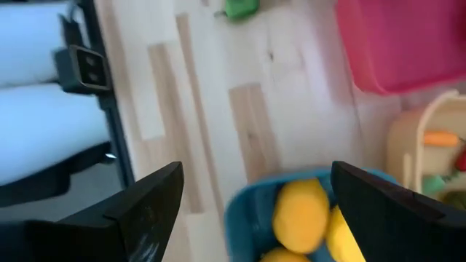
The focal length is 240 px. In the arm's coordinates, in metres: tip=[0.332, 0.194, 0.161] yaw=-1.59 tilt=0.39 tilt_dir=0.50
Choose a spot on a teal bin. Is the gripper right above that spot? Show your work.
Teal bin: pixel (240, 211)
Going straight down, the gripper lands at: (275, 146)
Error right in the image ≈ -0.031 m
Error up in the image ≈ -0.063 m
Image right, in the arm's axes = (cos(yaw), sin(yaw)) = (cos(-1.59), sin(-1.59)) = (-0.019, -1.000)
Image up, in the arm's axes = (-sin(yaw), cos(yaw)) = (1.000, -0.019)
Move = error right × image right + error up × image up = -0.031 × (-0.019, -1.000) + (-0.063) × (1.000, -0.019) = (-0.062, 0.032) m
Target = tip + move = (0.332, 0.194) + (-0.062, 0.032) = (0.270, 0.226) m
Distance to move = √((-0.062)² + 0.032²) = 0.070 m
Lined up (within 0.02 m)? 0.070 ≥ 0.02, so no
